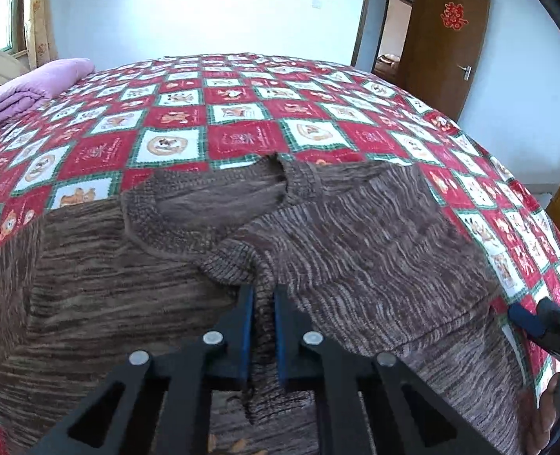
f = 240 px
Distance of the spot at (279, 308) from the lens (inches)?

4.0 inches.

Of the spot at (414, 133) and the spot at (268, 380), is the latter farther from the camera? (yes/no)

No.

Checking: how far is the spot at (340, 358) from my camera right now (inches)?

2.7 inches.

